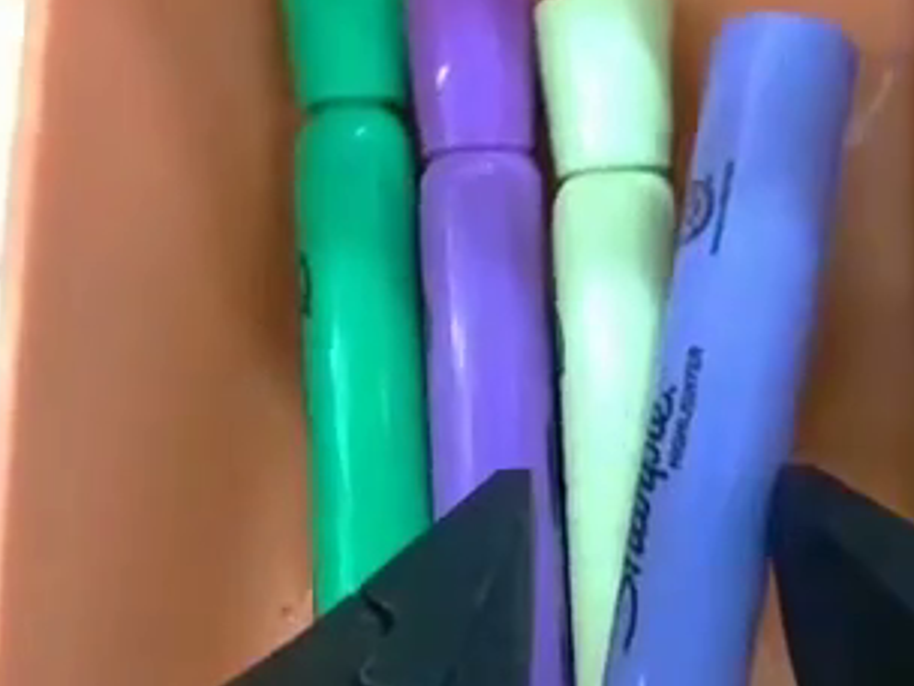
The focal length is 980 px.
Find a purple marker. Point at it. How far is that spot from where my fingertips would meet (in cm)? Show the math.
Where the fingertips would meet: pixel (666, 505), depth ≈ 10.9 cm
Purple marker: pixel (756, 206), depth ≈ 10.7 cm
Ahead = object depth - fingertip depth = 10.7 - 10.9 = -0.2 cm
Right of the fingertips ≈ 1.0 cm
Down from the fingertips ≈ -3.3 cm
Total distance = √(ahead² + right² + down²) = √((-0.2)² + 1.0² + (-3.3)²) = 3.5 cm
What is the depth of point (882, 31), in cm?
13.2
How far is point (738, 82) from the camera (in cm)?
10.9
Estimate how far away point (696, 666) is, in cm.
10.8
